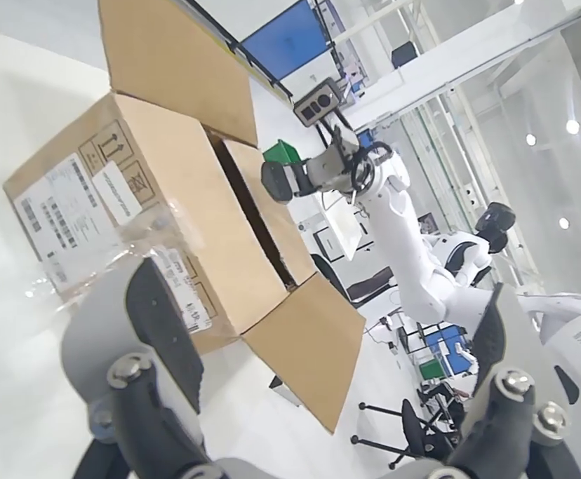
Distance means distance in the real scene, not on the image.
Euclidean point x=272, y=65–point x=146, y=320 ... 468.1 centimeters
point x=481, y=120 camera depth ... 557.6 centimeters
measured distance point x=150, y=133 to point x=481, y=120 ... 655.7 centimeters
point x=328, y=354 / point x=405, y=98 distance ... 538.7 centimeters
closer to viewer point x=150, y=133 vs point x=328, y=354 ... point x=150, y=133
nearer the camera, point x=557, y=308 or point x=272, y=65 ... point x=557, y=308
